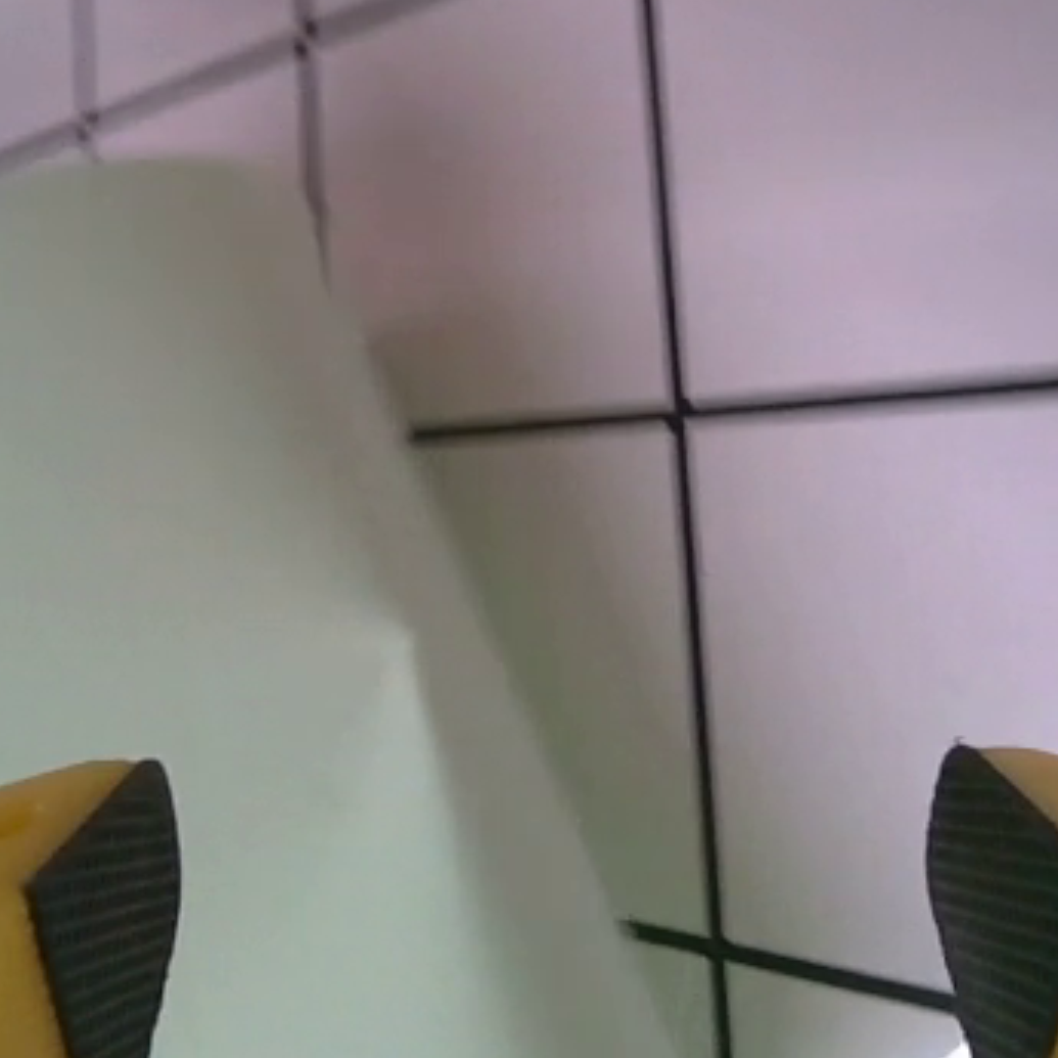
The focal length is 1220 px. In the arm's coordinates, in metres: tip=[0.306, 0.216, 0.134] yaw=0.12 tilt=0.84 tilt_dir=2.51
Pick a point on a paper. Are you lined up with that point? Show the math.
Paper: at (26, 479)
Going straight down, the gripper lands at: (1056, 623)
Gap right in the picture: about -0.107 m
Gap up in the picture: about 0.026 m
Picture right, in the arm's axes = (cos(yaw), sin(yaw)) = (cos(0.12), sin(0.12)) = (0.993, 0.120)
Picture up, in the arm's axes = (-sin(yaw), cos(yaw)) = (-0.120, 0.993)
Move = gap right * picture right + gap up * picture up = -0.107 * (0.993, 0.120) + 0.026 * (-0.120, 0.993) = (-0.109, 0.013) m
New position = tip + move = (0.306, 0.216) + (-0.109, 0.013) = (0.197, 0.229) m
Length of the move = sqrt((-0.109)^2 + 0.013^2) = 0.110 m
Lined up (within 0.02 m)? 0.110 >= 0.02, so no
